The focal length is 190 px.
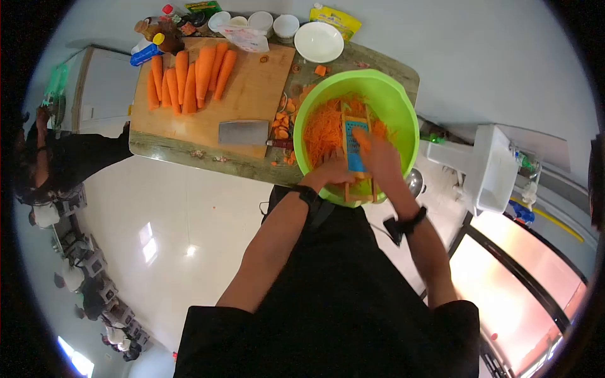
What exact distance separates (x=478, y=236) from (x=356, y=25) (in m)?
2.389

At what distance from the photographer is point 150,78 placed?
0.484 meters

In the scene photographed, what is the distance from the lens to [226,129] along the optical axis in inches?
24.22

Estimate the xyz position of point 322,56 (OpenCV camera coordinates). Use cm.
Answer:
(4.7, -43.7, 56.0)

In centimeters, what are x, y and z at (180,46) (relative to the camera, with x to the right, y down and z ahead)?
(-47.7, -51.2, 46.3)

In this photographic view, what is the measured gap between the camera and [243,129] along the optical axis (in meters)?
0.617

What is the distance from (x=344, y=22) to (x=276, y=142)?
463 millimetres

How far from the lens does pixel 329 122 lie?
0.579 metres

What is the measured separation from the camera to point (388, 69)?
60.9cm

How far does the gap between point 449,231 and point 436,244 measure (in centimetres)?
232.1

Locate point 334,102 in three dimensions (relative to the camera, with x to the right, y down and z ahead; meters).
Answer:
(0.086, -0.277, 0.612)

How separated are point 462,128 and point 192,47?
1.744m

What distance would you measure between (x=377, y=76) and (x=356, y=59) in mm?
222

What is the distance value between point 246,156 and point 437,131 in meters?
1.570

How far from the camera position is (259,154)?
659 mm

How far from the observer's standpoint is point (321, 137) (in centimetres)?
58.4

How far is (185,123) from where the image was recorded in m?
0.591

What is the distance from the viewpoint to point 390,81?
18.21 inches
